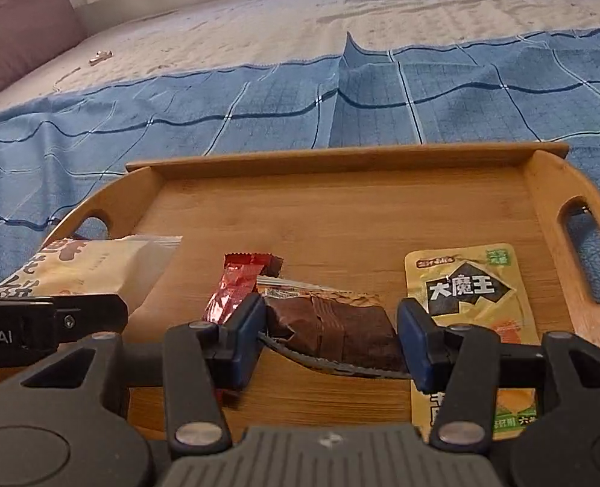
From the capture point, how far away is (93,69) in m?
0.937

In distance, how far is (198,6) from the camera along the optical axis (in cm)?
140.6

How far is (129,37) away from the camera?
119.2 cm

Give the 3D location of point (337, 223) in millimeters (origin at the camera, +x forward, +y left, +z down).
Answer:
(299, -25, -13)

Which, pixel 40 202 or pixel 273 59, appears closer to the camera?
pixel 40 202

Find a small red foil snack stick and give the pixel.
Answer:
[236, 289]

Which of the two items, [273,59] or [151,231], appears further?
[273,59]

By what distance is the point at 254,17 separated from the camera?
3.321 ft

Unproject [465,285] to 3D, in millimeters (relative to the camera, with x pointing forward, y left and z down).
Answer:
(225, -86, 24)

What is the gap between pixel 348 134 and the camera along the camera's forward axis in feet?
1.333

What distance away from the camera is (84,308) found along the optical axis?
16.1 cm

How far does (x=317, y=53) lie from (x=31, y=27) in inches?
47.76

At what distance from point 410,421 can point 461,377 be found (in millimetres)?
119

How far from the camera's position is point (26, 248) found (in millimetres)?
350

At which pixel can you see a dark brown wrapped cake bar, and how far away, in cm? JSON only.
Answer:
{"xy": [332, 325], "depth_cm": 14.2}

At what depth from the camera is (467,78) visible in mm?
445

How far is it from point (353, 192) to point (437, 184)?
0.061 m

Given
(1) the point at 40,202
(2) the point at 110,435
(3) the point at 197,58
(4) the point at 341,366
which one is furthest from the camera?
(3) the point at 197,58

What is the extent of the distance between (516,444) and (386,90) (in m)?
0.462
